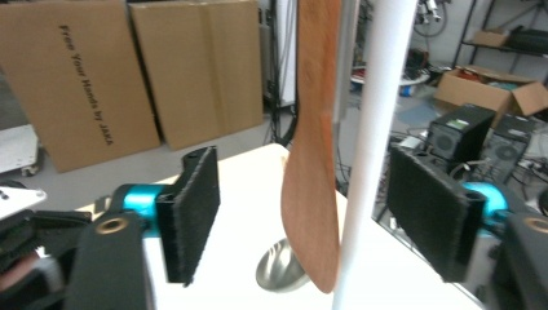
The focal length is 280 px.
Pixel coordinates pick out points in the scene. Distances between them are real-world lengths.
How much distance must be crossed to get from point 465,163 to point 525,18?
6.412 feet

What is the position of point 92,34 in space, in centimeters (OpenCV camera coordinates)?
(-96.4, -63.6, 147.7)

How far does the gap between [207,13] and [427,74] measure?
234.3 centimetres

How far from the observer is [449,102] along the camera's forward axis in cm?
242.7

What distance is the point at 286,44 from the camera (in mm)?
1608

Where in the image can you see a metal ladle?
(278, 266)

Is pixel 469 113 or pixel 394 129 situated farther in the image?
pixel 394 129

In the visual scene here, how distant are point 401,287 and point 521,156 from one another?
1.404 metres

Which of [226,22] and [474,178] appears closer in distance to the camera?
[474,178]

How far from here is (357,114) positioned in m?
2.439

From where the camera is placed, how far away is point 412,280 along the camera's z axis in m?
0.416

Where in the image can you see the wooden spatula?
[310, 175]

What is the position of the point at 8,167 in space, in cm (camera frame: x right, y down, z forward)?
(-157.1, 7.8, 164.9)

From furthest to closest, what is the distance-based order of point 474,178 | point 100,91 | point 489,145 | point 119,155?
point 119,155 → point 100,91 → point 474,178 → point 489,145

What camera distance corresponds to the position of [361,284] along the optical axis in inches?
15.87

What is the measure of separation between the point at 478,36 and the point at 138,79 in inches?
112.92

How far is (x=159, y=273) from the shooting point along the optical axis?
0.431m

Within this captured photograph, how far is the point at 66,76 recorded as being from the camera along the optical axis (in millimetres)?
1500

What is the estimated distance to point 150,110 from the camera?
5.999 ft
